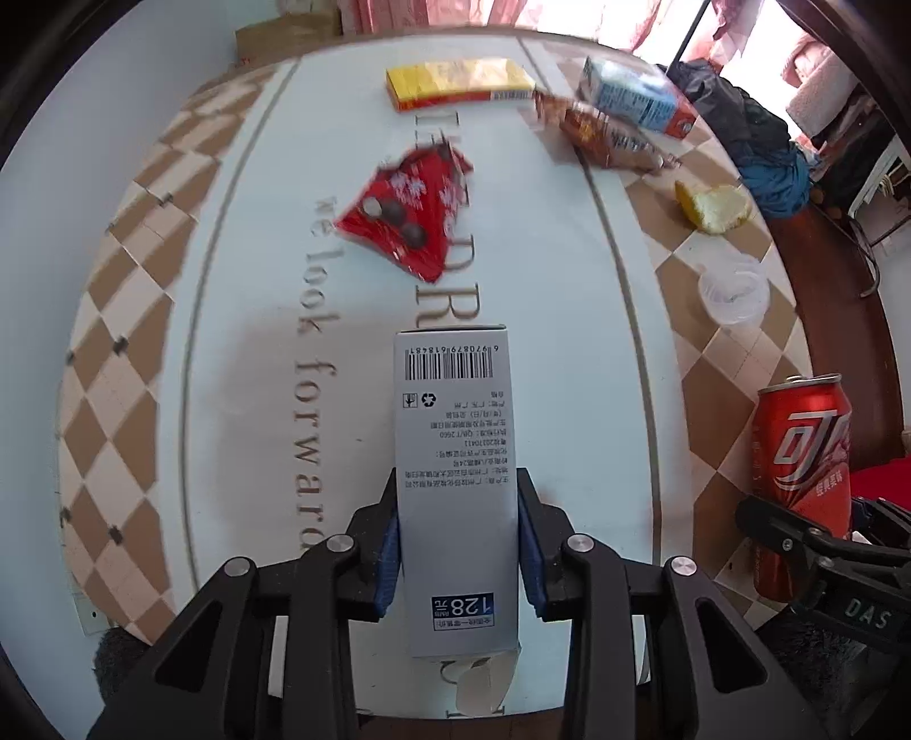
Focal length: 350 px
Before I pick it up, is the white box wider than 47 millimeters? Write 1 for yes and 0 for no.
Answer: 0
Find the distance between the white box and the camera. Report lengths in mm.
Answer: That's 99 millimeters.
